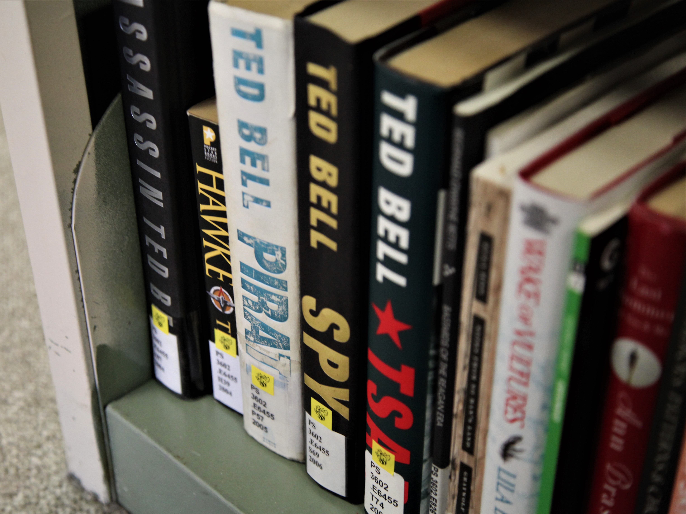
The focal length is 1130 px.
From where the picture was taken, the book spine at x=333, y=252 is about 0.539 m away.
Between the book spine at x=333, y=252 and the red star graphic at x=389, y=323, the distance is 0.043 m.
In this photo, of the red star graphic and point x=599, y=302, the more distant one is the red star graphic.
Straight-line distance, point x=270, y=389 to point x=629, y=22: 0.270 m.
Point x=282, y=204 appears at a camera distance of 0.555 m.
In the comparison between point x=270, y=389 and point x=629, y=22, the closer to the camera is point x=629, y=22.
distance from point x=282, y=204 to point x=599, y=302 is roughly 0.168 m
